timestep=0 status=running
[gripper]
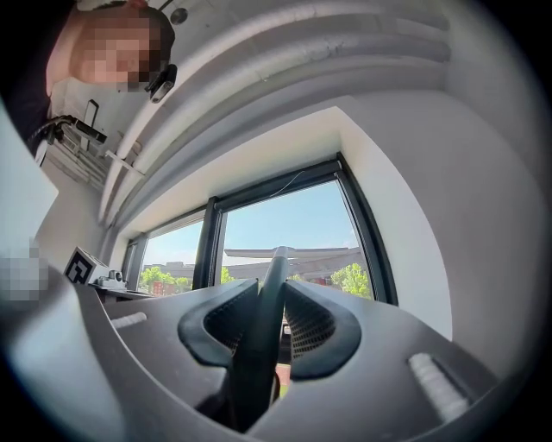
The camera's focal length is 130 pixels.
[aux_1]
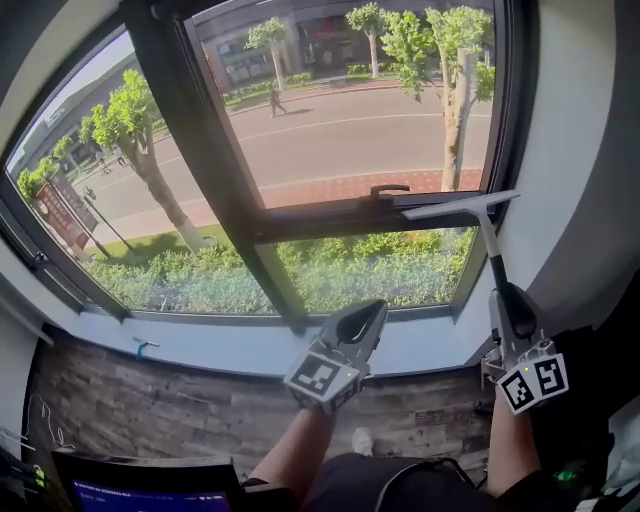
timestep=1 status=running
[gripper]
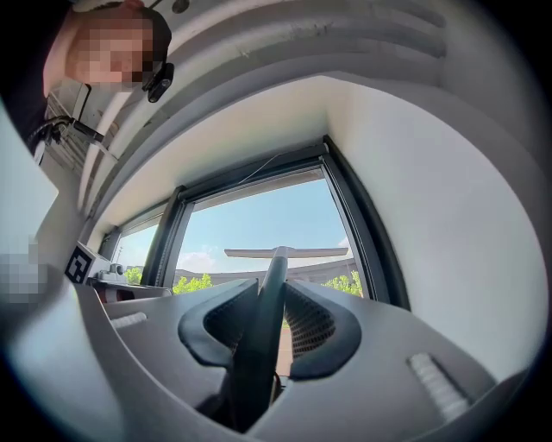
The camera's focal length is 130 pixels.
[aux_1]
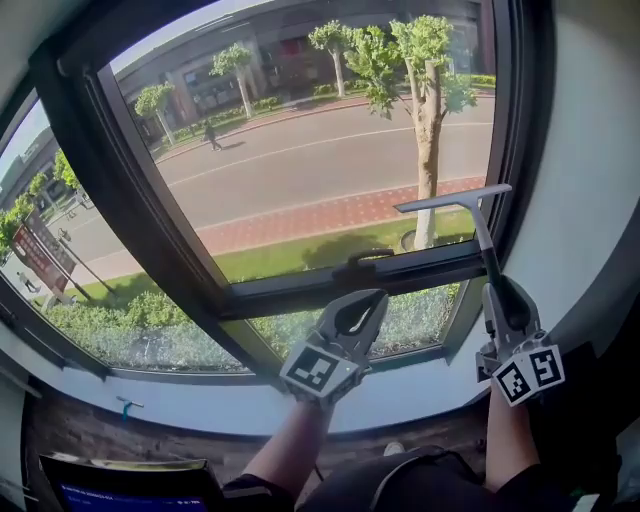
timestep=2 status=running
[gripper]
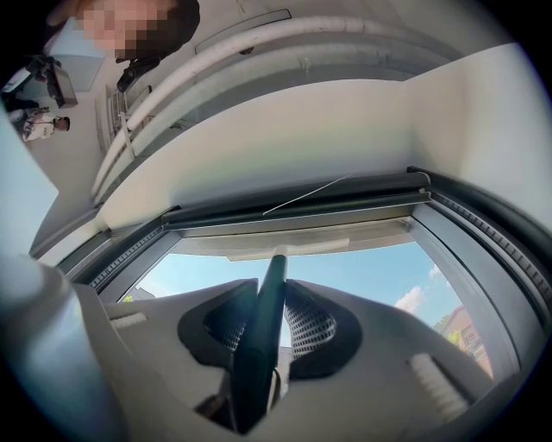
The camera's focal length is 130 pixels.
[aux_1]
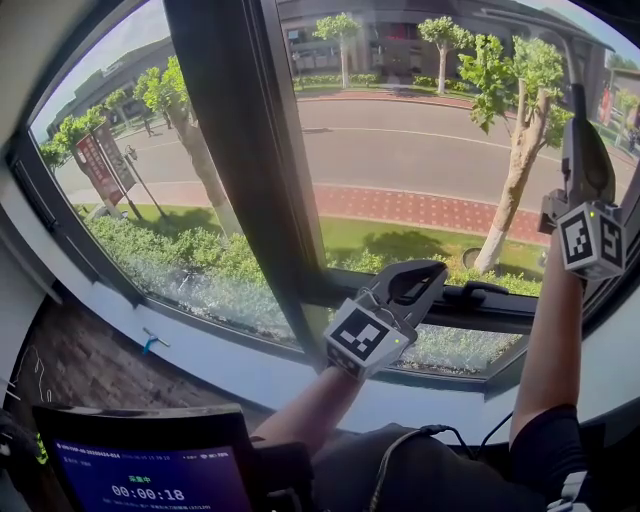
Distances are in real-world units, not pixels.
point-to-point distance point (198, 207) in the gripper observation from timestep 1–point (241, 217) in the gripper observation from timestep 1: 0.312 m
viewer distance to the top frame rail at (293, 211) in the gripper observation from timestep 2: 0.257 m
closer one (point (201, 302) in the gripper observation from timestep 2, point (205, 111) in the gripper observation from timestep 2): Point (201, 302) in the gripper observation from timestep 2
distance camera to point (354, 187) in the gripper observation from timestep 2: 0.242 m
